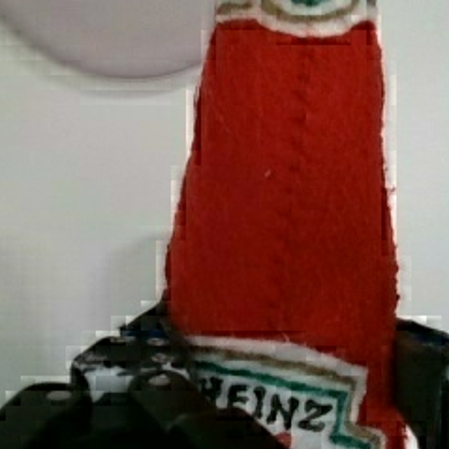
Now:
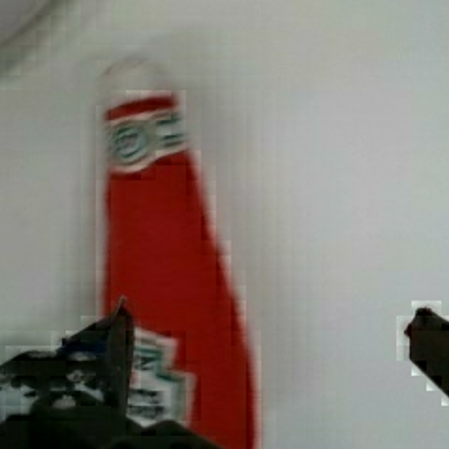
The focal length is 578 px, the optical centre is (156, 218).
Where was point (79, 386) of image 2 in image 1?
on the gripper
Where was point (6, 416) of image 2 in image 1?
on the gripper
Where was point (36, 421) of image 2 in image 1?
on the gripper
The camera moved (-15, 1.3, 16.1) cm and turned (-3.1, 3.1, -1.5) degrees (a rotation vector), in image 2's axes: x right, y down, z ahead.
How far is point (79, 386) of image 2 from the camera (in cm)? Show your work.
Match in image 1: it moves with the camera, so can't triangulate
Depth by eye ≈ 10.7 cm
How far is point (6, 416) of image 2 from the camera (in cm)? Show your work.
Match in image 1: it moves with the camera, so can't triangulate
Depth by eye ≈ 10.3 cm
